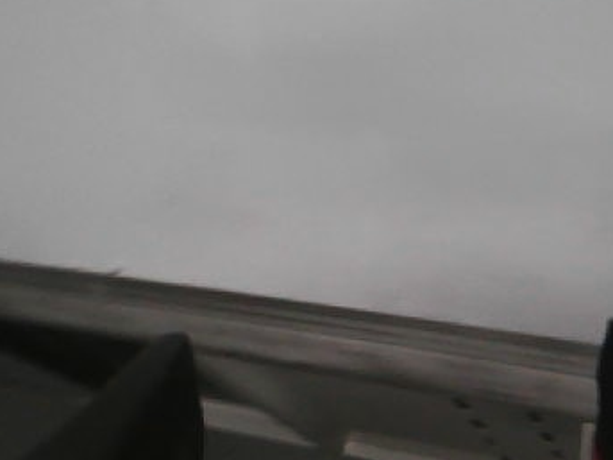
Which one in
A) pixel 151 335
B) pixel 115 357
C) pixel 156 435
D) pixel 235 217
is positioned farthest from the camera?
pixel 115 357

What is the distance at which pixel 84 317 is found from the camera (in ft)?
0.885

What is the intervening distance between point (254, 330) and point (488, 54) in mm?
103

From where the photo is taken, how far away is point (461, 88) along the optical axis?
19.2cm

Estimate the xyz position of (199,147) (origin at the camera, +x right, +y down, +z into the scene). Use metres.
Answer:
(-0.028, -0.022, 0.231)

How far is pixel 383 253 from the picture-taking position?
220 millimetres

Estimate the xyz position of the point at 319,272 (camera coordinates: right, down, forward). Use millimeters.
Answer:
(3, 11, 232)

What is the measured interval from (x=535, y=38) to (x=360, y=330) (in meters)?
0.091

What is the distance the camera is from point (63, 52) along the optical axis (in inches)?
9.35

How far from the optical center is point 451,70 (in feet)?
0.628

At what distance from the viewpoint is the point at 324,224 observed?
225 millimetres

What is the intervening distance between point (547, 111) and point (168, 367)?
11.3cm

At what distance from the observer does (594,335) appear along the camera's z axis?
0.202m

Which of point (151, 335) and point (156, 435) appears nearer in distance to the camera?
point (156, 435)

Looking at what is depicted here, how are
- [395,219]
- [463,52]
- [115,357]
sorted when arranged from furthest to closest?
[115,357] > [395,219] > [463,52]

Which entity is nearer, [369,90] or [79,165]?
[369,90]

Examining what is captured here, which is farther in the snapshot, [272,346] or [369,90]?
[272,346]

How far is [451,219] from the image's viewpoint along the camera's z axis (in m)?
0.207

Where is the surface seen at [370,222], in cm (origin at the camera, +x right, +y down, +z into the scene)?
(1.6, -0.2, 21.8)

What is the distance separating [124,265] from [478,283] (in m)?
0.106

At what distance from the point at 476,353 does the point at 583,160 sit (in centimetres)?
5.9

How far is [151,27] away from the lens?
222 mm

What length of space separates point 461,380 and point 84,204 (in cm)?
11.7
